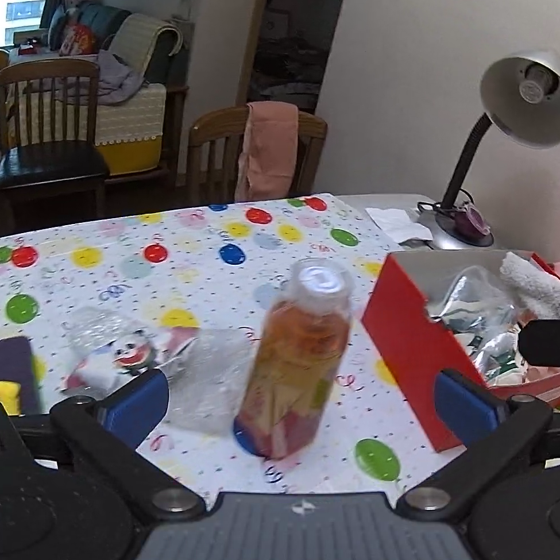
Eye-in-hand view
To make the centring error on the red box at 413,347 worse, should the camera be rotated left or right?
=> left
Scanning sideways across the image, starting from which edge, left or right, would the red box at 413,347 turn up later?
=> left
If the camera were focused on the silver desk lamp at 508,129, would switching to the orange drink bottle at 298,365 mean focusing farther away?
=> no
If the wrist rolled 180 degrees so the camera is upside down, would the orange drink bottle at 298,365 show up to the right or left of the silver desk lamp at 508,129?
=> right
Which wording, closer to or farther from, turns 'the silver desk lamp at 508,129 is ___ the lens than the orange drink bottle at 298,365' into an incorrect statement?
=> closer to
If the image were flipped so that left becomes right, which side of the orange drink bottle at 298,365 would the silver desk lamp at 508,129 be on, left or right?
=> left
